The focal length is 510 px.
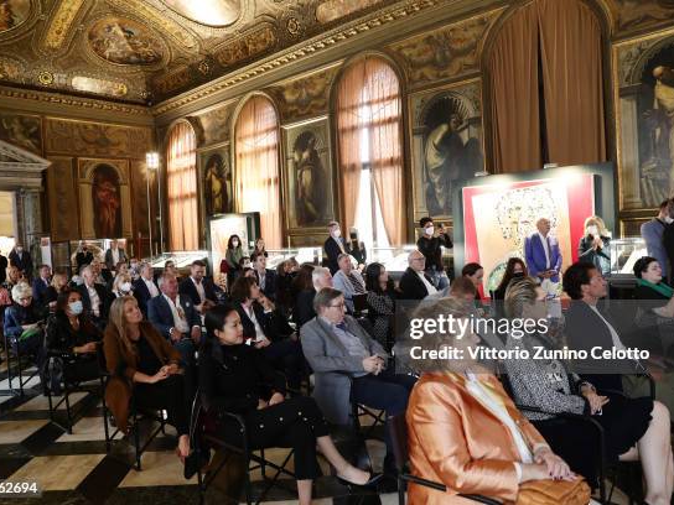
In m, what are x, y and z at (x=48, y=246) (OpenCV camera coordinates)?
(-7.98, -0.16, 14.00)

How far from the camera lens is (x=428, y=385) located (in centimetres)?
202

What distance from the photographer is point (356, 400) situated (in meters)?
3.52

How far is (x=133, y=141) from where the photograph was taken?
17.8m

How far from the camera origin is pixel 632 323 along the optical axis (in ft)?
13.3

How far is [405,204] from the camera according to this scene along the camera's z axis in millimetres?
11579

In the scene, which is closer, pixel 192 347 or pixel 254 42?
pixel 192 347

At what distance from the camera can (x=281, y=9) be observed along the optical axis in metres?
13.2

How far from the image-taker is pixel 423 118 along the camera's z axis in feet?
36.2

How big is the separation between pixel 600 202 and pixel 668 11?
3278 millimetres

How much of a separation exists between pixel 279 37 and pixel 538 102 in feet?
24.3

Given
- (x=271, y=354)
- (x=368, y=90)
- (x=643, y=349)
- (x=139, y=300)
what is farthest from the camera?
(x=368, y=90)

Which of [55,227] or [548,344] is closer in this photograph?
[548,344]

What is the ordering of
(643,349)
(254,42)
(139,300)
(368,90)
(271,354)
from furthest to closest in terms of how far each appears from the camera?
(254,42), (368,90), (139,300), (271,354), (643,349)

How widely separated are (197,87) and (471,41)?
923 centimetres

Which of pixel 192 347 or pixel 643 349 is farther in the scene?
pixel 192 347

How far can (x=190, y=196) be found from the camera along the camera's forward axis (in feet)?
56.9

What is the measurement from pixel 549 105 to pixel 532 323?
25.6 feet

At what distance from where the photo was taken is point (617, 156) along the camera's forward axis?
8.74m

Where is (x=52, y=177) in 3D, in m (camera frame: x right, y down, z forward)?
(-9.00, -2.37, 16.00)

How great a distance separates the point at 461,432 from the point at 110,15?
54.5 ft

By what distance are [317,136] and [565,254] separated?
7130 mm

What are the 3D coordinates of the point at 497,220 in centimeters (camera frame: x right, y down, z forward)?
(269, -53, 862)
